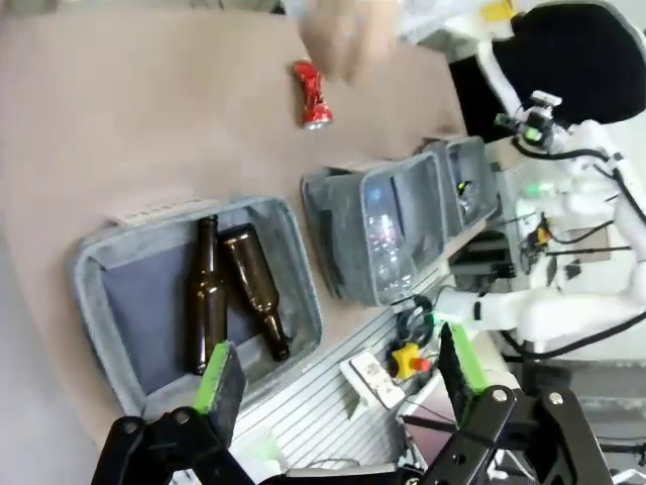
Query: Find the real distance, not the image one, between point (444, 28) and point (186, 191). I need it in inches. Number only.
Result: 43.1
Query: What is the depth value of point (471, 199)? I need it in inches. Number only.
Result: 39.7
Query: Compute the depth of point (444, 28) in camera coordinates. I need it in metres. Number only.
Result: 1.062
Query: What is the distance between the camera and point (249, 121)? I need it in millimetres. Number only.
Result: 524
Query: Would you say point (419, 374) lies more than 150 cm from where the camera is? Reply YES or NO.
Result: NO
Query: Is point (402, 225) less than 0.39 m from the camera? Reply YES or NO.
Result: NO
